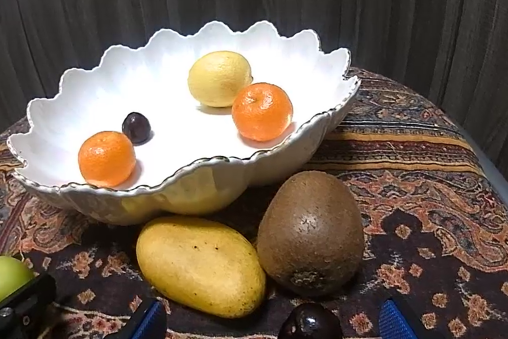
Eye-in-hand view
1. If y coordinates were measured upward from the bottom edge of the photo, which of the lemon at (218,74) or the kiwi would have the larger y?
the lemon
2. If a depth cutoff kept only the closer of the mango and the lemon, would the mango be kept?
yes
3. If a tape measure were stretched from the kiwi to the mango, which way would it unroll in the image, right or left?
left
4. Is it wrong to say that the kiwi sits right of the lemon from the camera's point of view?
no
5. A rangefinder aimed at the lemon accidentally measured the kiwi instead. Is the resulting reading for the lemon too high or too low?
too low
